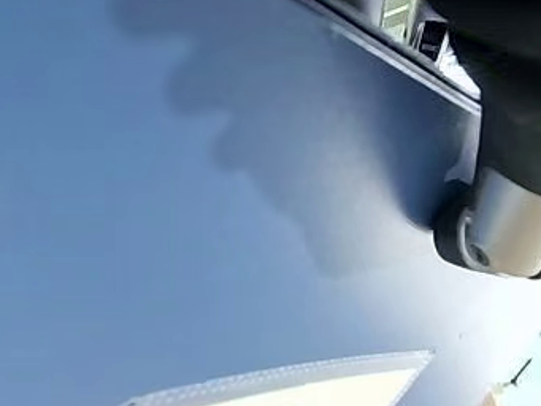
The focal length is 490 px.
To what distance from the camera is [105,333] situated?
0.093 metres

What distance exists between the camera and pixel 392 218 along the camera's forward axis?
0.105 metres

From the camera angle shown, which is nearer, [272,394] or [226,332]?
[226,332]

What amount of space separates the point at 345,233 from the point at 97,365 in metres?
0.053

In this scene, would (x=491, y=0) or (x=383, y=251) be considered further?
(x=383, y=251)

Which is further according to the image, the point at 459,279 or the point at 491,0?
the point at 459,279

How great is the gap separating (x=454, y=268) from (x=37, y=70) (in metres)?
0.105

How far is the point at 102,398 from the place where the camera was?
10.4 centimetres

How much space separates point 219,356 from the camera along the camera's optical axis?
11.1cm

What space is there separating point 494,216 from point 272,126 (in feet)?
0.148

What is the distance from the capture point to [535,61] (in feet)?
0.200

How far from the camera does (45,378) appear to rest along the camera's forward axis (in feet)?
0.309

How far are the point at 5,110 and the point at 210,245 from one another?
39 mm

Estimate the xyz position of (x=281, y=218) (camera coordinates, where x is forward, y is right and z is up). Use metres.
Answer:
(0.092, 0.002, -0.003)

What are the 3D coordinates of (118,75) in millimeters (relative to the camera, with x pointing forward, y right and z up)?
(66, -19, 17)

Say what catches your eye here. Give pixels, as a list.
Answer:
- cover [337, 273]

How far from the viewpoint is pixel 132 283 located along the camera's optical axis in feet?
0.289

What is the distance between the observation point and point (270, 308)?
0.355 ft
